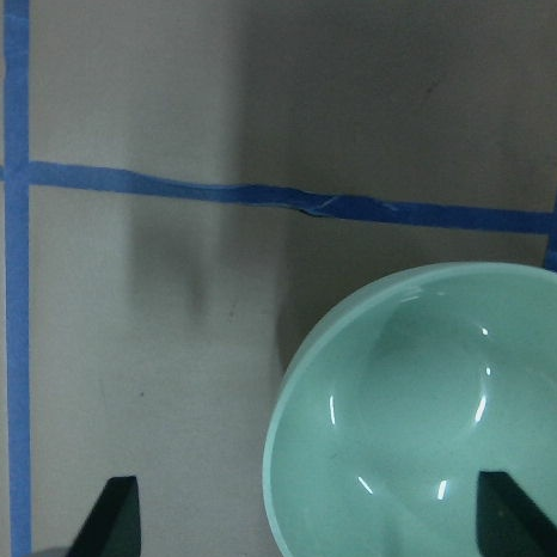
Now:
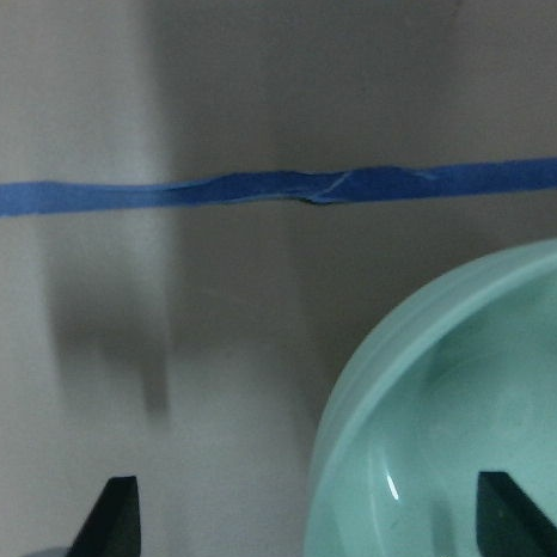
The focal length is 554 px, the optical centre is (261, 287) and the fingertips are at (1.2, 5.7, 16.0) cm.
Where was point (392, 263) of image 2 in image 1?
[357, 265]
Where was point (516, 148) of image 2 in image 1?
[458, 198]
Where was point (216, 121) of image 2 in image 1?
[253, 145]
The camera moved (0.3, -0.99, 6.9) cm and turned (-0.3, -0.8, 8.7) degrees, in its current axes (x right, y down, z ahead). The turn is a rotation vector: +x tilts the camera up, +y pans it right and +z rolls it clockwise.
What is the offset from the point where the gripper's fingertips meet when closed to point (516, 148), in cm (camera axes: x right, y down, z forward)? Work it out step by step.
Same point in image 1: (458, 198)
Lens distortion: small
With the camera's turn undone = (458, 198) rotated by (0.3, 0.8, -8.7) degrees = (451, 165)
Shift in x = 451 - 516 = -65 px
Pixels from centre = 451 - 261 = 190 px
Depth = (focal length * move right - pixels from centre * move ahead) / shift = (554 * 0.3 - 190 * 6.9) / (-65) = (166.2 - 1311) / (-65) = -1144.8 / (-65) = 17.6 cm
Right of the camera = (x - centre x) * depth / focal length = (516 - 261) * 17.6 / 554 = 8.1 cm
Down from the camera = (y - centre y) * depth / focal length = (148 - 287) * 17.6 / 554 = -4.4 cm
Offset = (right, down, depth) - fingertips = (8.1, -4.4, 17.6) - (1.2, 5.7, 16.0) = (6.9, -10.1, 1.6) cm
Between the fingers? no
